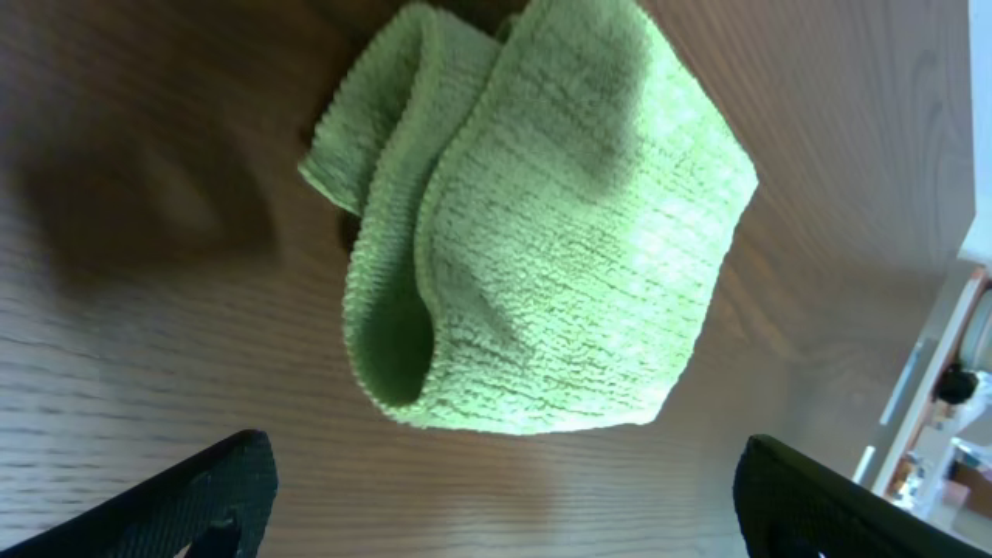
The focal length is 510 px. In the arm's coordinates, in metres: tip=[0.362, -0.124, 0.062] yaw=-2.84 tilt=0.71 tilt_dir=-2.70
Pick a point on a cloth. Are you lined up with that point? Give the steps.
Cloth: at (532, 160)
Where the gripper would land if lowered vertically: (412, 391)
Offset right in the picture ≈ 0.043 m
Offset up in the picture ≈ 0.048 m
Picture right, in the arm's axes = (cos(yaw), sin(yaw)) = (cos(-2.84), sin(-2.84)) = (-0.955, -0.297)
Picture up, in the arm's axes = (-sin(yaw), cos(yaw)) = (0.297, -0.955)
Move = offset right × picture right + offset up × picture up = 0.043 × (-0.955, -0.297) + 0.048 × (0.297, -0.955) = (-0.027, -0.059) m
Target = tip + move = (0.362, -0.124) + (-0.027, -0.059) = (0.335, -0.183) m
Distance to move = √((-0.027)² + (-0.059)²) = 0.065 m
Lined up (within 0.02 m)? 0.065 ≥ 0.02, so no
